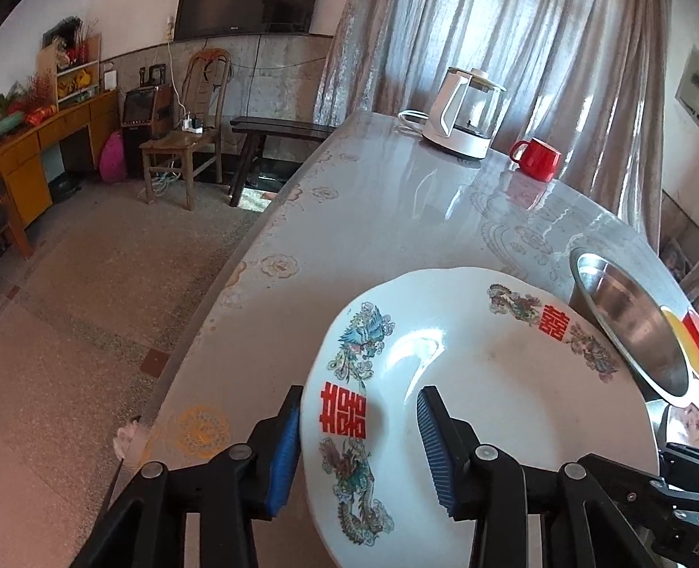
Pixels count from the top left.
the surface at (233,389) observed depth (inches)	5.4
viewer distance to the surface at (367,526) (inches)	3.1
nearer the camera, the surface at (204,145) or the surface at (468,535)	surface at (468,535)
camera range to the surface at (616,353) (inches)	5.5
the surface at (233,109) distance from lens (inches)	66.9
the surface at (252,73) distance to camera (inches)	60.4
